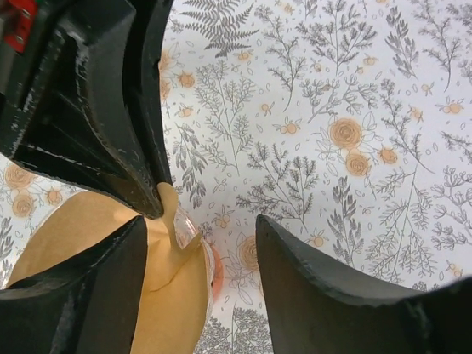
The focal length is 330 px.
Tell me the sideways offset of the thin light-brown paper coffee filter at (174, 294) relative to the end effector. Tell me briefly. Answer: Just about 1 cm to the left.
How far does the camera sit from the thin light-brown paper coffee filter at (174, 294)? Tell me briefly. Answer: 15 cm or so.
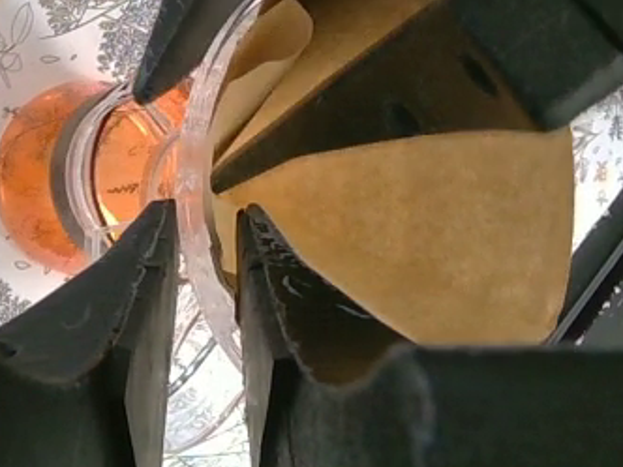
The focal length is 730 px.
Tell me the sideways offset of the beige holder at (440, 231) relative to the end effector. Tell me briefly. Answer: Just about 6 cm to the right.
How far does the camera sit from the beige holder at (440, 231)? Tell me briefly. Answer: 17 cm or so.
